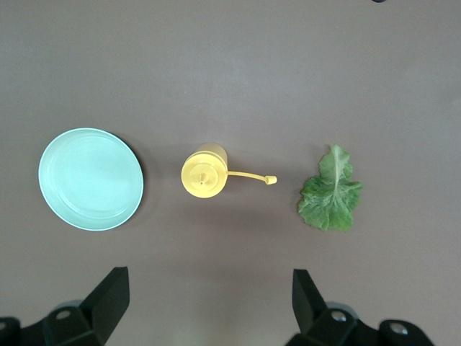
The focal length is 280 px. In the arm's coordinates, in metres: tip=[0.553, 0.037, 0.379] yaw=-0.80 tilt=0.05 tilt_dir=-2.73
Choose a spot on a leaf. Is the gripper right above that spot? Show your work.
Leaf: pixel (330, 196)
Spot straight below the gripper: (228, 172)
Offset right in the picture ~ 0.193 m
Offset up in the picture ~ -0.045 m
Picture right, in the arm's axes = (cos(yaw), sin(yaw)) = (cos(-0.80), sin(-0.80)) = (0.697, -0.717)
Picture up, in the arm's axes = (-sin(yaw), cos(yaw)) = (0.717, 0.697)
Move = offset right * picture right + offset up * picture up = 0.193 * (0.697, -0.717) + (-0.045) * (0.717, 0.697) = (0.102, -0.170) m
New position = tip + move = (0.553, 0.037) + (0.102, -0.170) = (0.655, -0.133) m
Length of the move = sqrt(0.102**2 + (-0.170)**2) = 0.198 m
Lined up (within 0.02 m)? 0.198 >= 0.02, so no
